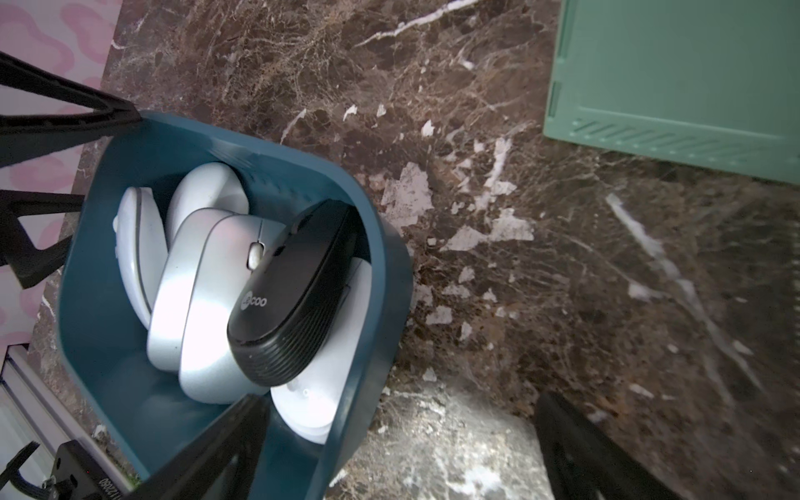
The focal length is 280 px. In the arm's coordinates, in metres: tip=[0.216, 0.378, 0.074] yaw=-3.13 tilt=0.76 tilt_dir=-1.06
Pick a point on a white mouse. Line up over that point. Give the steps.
White mouse: at (312, 411)
Where the gripper would land: (446, 373)
Gap right in the picture ≈ -0.055 m
Gap up in the picture ≈ -0.013 m
Picture right, in the arm's axes = (cos(yaw), sin(yaw)) = (cos(-3.13), sin(-3.13)) = (-1.000, -0.012)
Picture up, in the arm's axes = (-sin(yaw), cos(yaw)) = (0.012, -1.000)
Move = gap right * picture right + gap up * picture up = -0.055 * (-1.000, -0.012) + (-0.013) * (0.012, -1.000) = (0.055, 0.014) m
Target = tip + move = (0.216, 0.378) + (0.055, 0.014) = (0.271, 0.392) m
Length of the move = sqrt(0.055^2 + 0.014^2) = 0.057 m
Lined up before moving (within 0.02 m)? 0.057 >= 0.02, so no
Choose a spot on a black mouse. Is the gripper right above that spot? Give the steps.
Black mouse: at (294, 294)
Where the gripper would land: (446, 373)
Gap right in the picture ≈ -0.050 m
Gap up in the picture ≈ 0.038 m
Picture right, in the arm's axes = (cos(yaw), sin(yaw)) = (cos(-3.13), sin(-3.13)) = (-1.000, -0.012)
Picture up, in the arm's axes = (-sin(yaw), cos(yaw)) = (0.012, -1.000)
Move = gap right * picture right + gap up * picture up = -0.050 * (-1.000, -0.012) + 0.038 * (0.012, -1.000) = (0.050, -0.037) m
Target = tip + move = (0.216, 0.378) + (0.050, -0.037) = (0.266, 0.341) m
Length of the move = sqrt(0.050^2 + (-0.037)^2) = 0.062 m
Lined up (within 0.02 m)? 0.062 >= 0.02, so no
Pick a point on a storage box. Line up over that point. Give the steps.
Storage box: at (100, 302)
Where the gripper would land: (446, 373)
Gap right in the picture ≈ -0.242 m
Gap up in the picture ≈ 0.034 m
Picture right, in the arm's axes = (cos(yaw), sin(yaw)) = (cos(-3.13), sin(-3.13)) = (-1.000, -0.012)
Picture up, in the arm's axes = (-sin(yaw), cos(yaw)) = (0.012, -1.000)
Move = gap right * picture right + gap up * picture up = -0.242 * (-1.000, -0.012) + 0.034 * (0.012, -1.000) = (0.242, -0.031) m
Target = tip + move = (0.216, 0.378) + (0.242, -0.031) = (0.458, 0.347) m
Length of the move = sqrt(0.242^2 + (-0.031)^2) = 0.244 m
Lined up before moving (within 0.02 m)? 0.244 >= 0.02, so no
